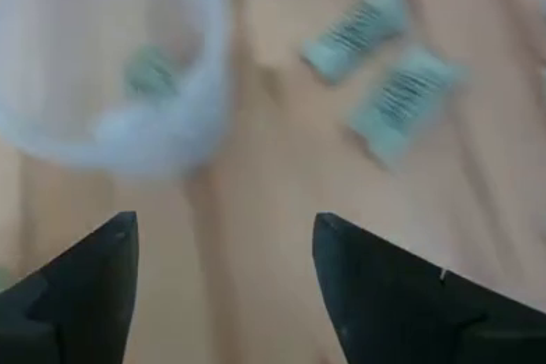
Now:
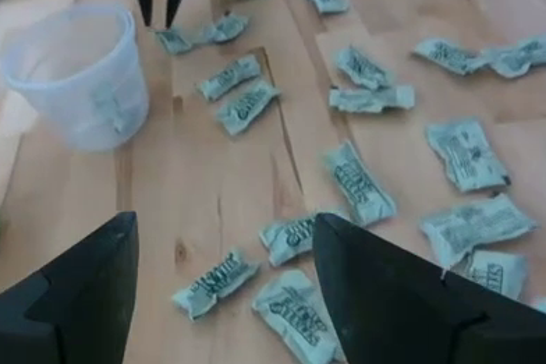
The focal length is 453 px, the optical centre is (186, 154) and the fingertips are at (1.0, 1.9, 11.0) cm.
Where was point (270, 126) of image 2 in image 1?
[448, 146]
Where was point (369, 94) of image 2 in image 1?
out of view
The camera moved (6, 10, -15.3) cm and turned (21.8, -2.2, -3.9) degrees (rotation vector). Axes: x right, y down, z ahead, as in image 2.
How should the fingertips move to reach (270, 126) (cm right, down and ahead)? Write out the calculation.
Match in image 1: (448, 146)
Lens distortion: small
Without the rotation = (448, 146) rotated by (-21.8, 2.2, 3.9) degrees = (488, 349)
Parallax in y = 349 - 126 = 223 px
Pixels from centre = 349 - 154 = 195 px
Depth = (focal length * move down - pixels from centre * move ahead) / parallax = (453 * 10 - 195 * (-15.3)) / 223 = (4530 - (-2983.5)) / 223 = 7513.5 / 223 = 33.7 cm
Right of the camera = (x - centre x) * depth / focal length = (270 - 186) * 33.7 / 453 = 6.2 cm
Down from the camera = (y - centre y) * depth / focal length = (126 - 154) * 33.7 / 453 = -2.1 cm
Offset = (right, down, depth) - fingertips = (6.2, -2.1, 33.7) - (1.0, 1.9, 11.0) = (5.2, -4.0, 22.7) cm
Would the fingertips close on that exact spot? no
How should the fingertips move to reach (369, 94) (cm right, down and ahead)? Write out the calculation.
Match in image 1: out of view, so can't triangulate
Depth by eye ~ 33.4 cm
Right of the camera = (x - centre x) * depth / focal length = (369 - 186) * 33.4 / 453 = 13.5 cm
Down from the camera = (y - centre y) * depth / focal length = (94 - 154) * 33.4 / 453 = -4.4 cm
Offset = (right, down, depth) - fingertips = (13.5, -4.4, 33.4) - (1.0, 1.9, 11.0) = (12.5, -6.3, 22.4) cm
Would the fingertips close on that exact spot? no
